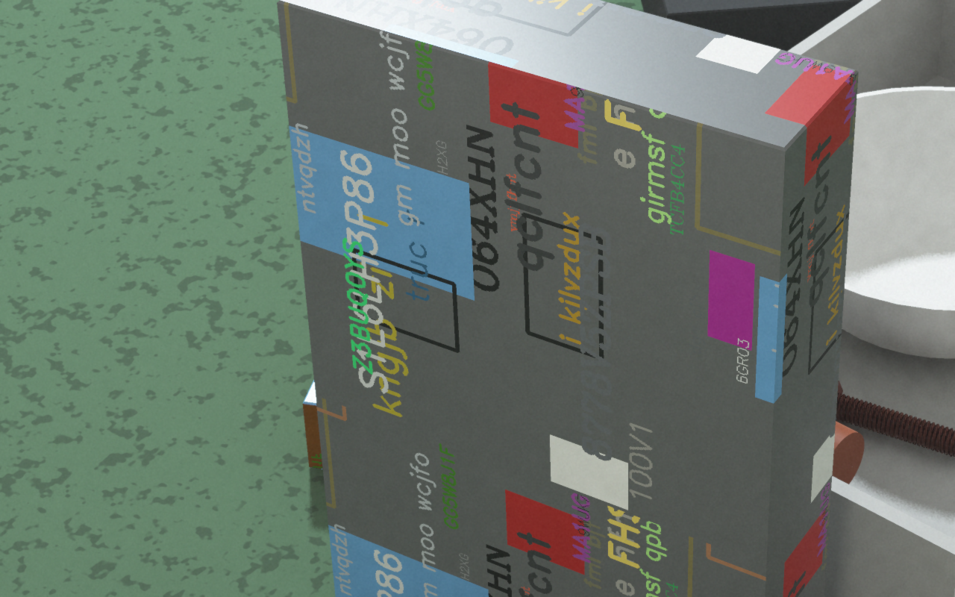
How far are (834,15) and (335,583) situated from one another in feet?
1.520

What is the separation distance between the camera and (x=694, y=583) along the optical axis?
86.1 cm

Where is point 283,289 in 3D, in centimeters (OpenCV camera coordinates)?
(-9.2, -0.4, 117.0)

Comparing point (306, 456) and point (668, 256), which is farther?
point (306, 456)

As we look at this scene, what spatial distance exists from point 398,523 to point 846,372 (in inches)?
10.27

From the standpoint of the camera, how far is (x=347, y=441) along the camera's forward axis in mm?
924

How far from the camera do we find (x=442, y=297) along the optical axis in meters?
0.852

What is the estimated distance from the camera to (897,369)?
1099mm

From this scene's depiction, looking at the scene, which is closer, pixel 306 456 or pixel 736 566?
pixel 736 566

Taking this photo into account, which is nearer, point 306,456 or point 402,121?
point 402,121

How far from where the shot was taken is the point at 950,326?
1041 millimetres

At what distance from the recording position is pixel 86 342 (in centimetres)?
114.2

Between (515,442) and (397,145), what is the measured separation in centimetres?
12.1

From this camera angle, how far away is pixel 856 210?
1171mm

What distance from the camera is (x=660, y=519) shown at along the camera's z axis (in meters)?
0.853

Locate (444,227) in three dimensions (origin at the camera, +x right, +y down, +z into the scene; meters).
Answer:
(-0.011, -0.024, 0.833)

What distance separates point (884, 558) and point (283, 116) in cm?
48.8
